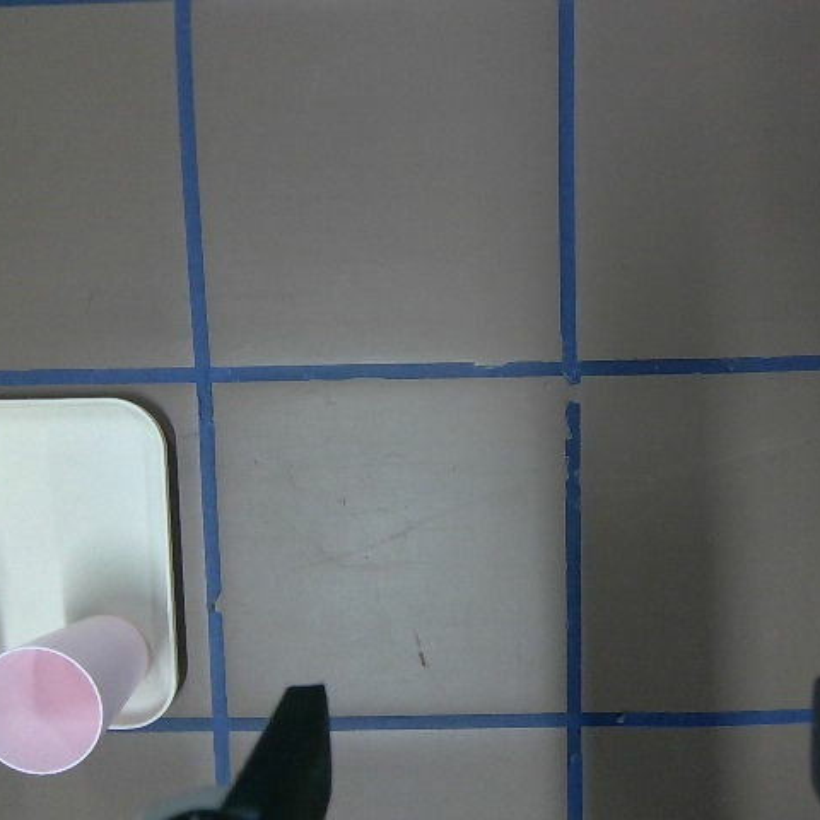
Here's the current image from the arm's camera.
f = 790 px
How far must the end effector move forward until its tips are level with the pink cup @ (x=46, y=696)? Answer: 0.293 metres
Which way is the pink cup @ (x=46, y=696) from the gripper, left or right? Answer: left
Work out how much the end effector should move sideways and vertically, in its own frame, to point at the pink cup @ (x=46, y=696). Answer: left: 0.287 metres, down: 0.145 metres
